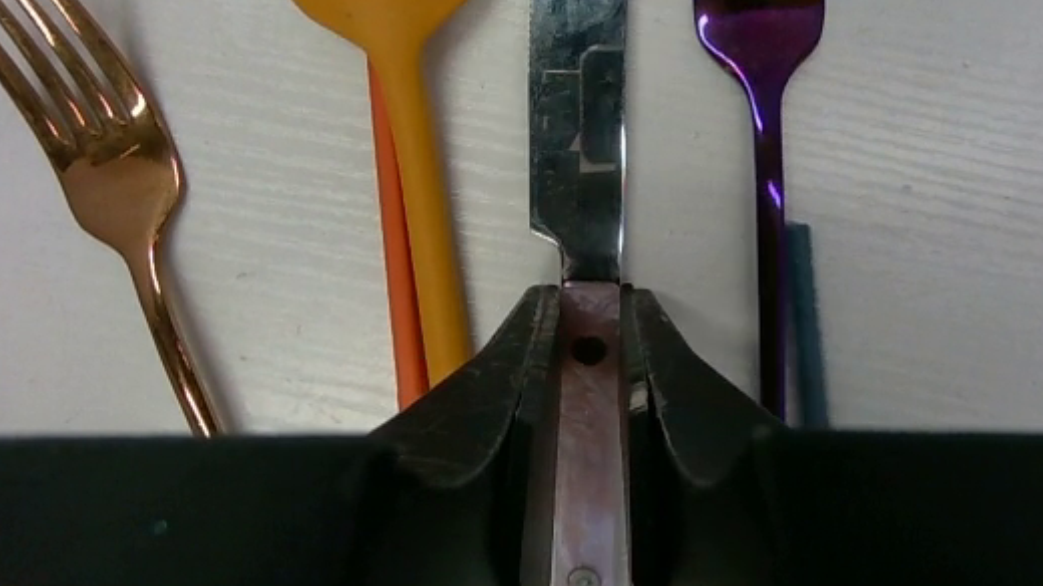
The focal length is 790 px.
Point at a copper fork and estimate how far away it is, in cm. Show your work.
Position in the image: (99, 127)
Edges: (65, 195), (169, 134)
Size in the image = √((169 − 65)² + (195 − 134)²) = 121 px
Actual size ≈ 2.4 cm
Depth = focal length × actual size / size in the image = 790 × 2.4 / 121 = 15.7 cm
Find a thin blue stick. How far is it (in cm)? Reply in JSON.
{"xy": [811, 378], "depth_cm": 15.0}
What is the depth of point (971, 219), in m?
0.147
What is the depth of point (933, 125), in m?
0.145
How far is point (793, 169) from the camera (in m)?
0.147
